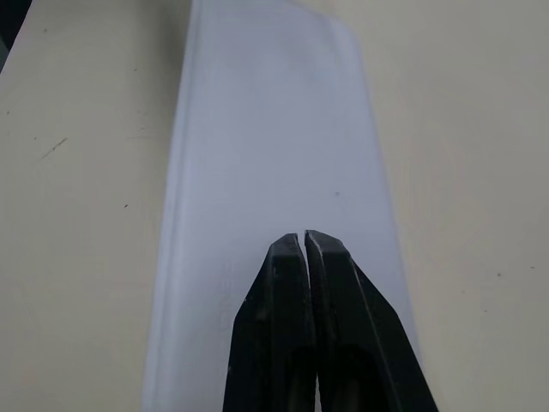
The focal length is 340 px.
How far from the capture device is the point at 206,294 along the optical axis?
9.6cm

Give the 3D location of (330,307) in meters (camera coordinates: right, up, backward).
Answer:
(0.011, -0.019, -0.065)

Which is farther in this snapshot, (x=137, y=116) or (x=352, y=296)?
(x=137, y=116)

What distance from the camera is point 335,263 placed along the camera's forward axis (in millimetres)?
74

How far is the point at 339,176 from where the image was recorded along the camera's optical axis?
129 mm

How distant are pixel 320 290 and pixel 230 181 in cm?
5.7

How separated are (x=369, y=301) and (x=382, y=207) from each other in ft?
0.231

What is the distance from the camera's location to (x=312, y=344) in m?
0.059

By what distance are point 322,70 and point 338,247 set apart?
0.108 meters

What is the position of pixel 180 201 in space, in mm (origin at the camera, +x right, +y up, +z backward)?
(-30, 2, -113)

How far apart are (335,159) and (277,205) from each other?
3.5 cm

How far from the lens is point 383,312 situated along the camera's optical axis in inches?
2.63

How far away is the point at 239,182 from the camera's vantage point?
0.377ft

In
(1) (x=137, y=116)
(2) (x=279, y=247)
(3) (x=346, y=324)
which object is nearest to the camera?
(3) (x=346, y=324)

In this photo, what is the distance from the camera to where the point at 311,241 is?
86 mm

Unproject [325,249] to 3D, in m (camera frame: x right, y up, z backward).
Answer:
(0.013, -0.010, -0.078)

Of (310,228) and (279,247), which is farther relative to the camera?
(310,228)

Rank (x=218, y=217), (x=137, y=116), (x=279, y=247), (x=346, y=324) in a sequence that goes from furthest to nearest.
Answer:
(x=137, y=116), (x=218, y=217), (x=279, y=247), (x=346, y=324)

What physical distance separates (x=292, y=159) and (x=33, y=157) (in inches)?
4.98

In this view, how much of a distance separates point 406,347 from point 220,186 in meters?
0.074

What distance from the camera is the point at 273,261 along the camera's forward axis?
77mm

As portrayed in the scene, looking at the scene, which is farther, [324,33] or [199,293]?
[324,33]

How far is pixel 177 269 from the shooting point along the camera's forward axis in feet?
0.343
